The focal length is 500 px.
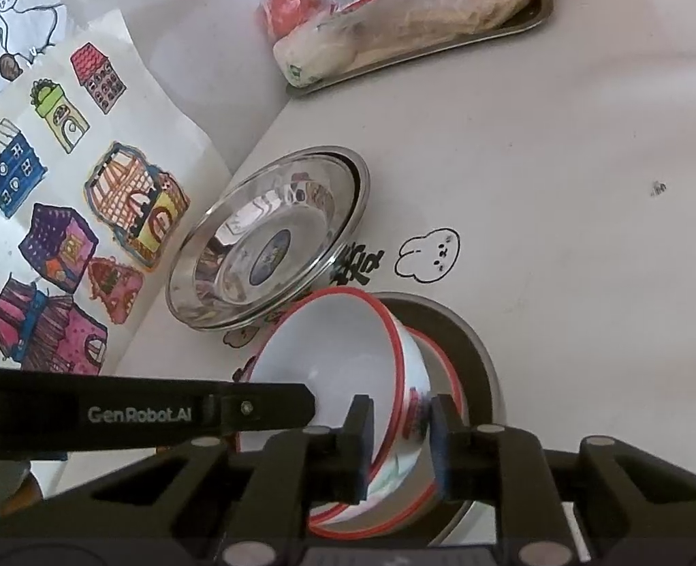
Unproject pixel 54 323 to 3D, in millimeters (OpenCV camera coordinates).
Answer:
(-236, 31, 356)

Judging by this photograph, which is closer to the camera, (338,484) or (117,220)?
(338,484)

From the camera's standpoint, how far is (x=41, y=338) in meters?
0.346

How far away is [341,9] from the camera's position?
47.0cm

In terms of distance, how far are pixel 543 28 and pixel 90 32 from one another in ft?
1.336

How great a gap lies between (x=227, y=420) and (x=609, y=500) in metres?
0.118

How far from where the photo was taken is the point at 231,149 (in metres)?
0.505

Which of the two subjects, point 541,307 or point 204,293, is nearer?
point 541,307

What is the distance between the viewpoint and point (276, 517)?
2.56 inches

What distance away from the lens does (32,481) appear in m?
0.143

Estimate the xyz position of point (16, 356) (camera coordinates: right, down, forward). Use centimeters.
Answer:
(-26.0, 5.5, 32.8)

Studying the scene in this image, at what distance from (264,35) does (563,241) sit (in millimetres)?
448

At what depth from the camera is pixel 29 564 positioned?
0.047 meters

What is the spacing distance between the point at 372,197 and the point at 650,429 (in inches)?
9.73

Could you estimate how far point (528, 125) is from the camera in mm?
323

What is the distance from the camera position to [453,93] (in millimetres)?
394

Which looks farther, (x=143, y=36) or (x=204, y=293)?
(x=143, y=36)

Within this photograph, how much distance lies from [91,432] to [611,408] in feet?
0.622

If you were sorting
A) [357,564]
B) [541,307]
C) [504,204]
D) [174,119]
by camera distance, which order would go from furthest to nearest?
[174,119] → [504,204] → [541,307] → [357,564]

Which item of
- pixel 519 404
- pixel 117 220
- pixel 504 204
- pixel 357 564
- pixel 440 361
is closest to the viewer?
pixel 357 564

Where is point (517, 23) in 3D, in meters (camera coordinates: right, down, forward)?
(0.151, -0.241, 0.403)

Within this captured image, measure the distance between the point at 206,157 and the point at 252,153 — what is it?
5.8 centimetres

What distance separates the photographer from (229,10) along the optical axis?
1.630 ft
